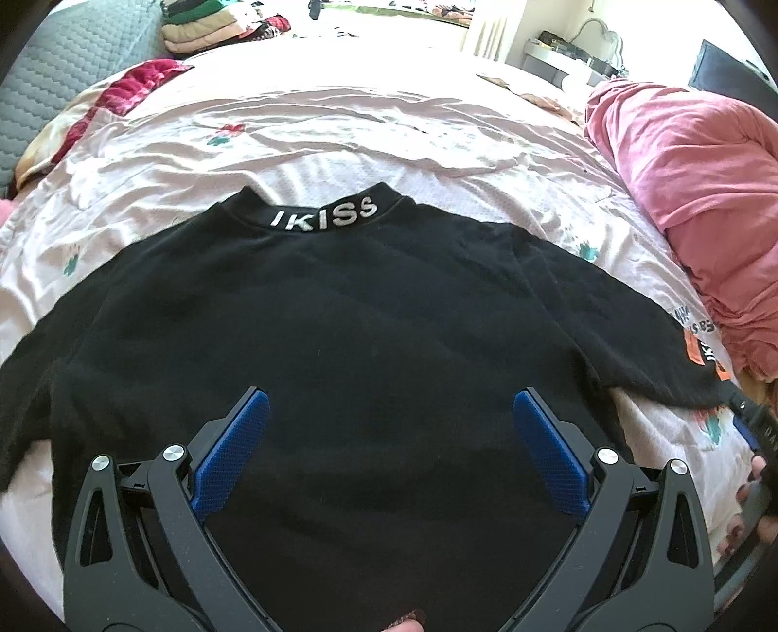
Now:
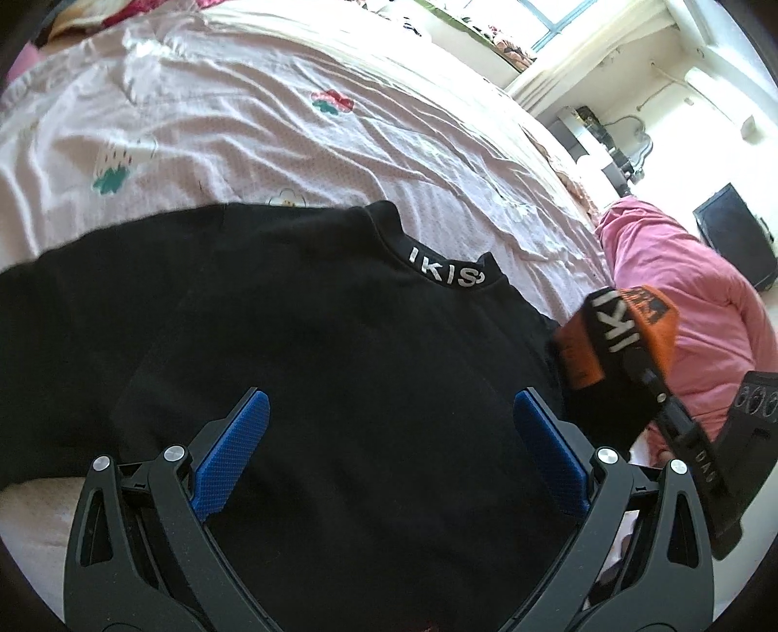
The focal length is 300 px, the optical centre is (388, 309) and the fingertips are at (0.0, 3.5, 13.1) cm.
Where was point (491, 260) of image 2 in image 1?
[384, 188]
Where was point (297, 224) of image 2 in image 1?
[169, 237]
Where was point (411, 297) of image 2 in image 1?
[273, 255]
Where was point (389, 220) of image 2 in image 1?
[246, 201]
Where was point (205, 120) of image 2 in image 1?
[122, 199]
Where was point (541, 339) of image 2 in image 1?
[486, 247]
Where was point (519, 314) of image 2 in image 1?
[439, 229]
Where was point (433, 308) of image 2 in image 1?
[300, 257]
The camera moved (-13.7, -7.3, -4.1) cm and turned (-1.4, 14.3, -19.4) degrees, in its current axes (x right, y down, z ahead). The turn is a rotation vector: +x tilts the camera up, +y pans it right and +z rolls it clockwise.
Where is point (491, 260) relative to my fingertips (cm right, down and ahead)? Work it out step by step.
Same point in image 1: (384, 188)
Lens distortion: small
With the camera's turn undone = (384, 188) rotated by (1.4, -14.3, 19.4) degrees = (352, 170)
Disparity in x = 352 - 491 = -139 px
Pixels from centre = 352 - 388 = -36 px
Depth = (focal length × move right - pixels from centre × move ahead) / disparity = (300 × (-13.7) - (-36) × (-4.1)) / (-139) = (-4110 - 147.6) / (-139) = -4257.6 / (-139) = 30.6 cm
Right of the camera ≈ 11.1 cm
Down from the camera ≈ -5.3 cm
Offset = (right, down, depth) - fingertips = (11.1, -5.3, 30.6) - (0.0, 3.5, 13.1) = (11.1, -8.8, 17.5) cm
Would the fingertips close on that exact spot? no
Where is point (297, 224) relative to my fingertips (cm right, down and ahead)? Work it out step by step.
Same point in image 1: (169, 237)
Lens distortion: too large to triangulate
Estimated depth ≈ 19.0 cm
Right of the camera ≈ -6.1 cm
Down from the camera ≈ -5.8 cm
Offset = (right, down, depth) - fingertips = (-6.1, -5.8, 19.0) - (0.0, 3.5, 13.1) = (-6.1, -9.3, 5.9) cm
Would the fingertips close on that exact spot? no
